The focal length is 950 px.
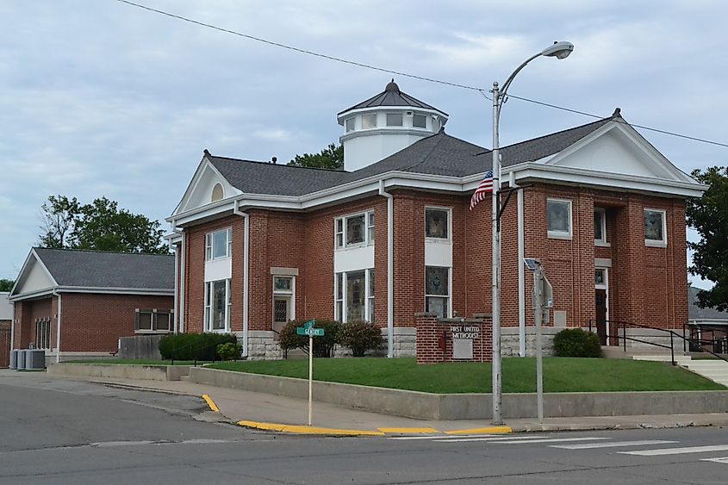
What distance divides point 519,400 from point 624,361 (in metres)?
6.63

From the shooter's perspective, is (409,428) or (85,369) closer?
(409,428)

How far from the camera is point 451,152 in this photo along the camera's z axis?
37.1 metres

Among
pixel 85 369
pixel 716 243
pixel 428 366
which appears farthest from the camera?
pixel 716 243

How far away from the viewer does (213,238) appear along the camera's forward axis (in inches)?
1556

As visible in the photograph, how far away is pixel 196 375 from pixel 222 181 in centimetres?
996

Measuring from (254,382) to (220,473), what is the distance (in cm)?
1506

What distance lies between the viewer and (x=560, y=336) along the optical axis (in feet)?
99.0

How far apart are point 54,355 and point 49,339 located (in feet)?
6.97

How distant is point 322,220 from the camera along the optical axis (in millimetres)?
36312

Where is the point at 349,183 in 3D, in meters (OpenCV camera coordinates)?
(-0.52, -2.08, 33.72)

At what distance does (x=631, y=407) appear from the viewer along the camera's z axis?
23594mm

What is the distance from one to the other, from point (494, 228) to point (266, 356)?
53.3ft

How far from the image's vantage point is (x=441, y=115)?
43.3 metres

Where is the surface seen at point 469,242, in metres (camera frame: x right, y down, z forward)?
(3.69, 0.00, 33.44)

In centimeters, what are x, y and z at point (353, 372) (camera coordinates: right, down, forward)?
(-27, 344, 2519)

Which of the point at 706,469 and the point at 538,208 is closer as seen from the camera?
the point at 706,469

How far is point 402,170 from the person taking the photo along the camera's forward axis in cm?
3303

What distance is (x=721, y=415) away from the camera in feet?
79.4

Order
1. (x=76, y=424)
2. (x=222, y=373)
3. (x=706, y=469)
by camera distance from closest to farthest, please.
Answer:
1. (x=706, y=469)
2. (x=76, y=424)
3. (x=222, y=373)

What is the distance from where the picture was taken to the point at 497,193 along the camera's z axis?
70.2 feet

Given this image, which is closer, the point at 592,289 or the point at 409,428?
the point at 409,428

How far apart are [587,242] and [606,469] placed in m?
19.3
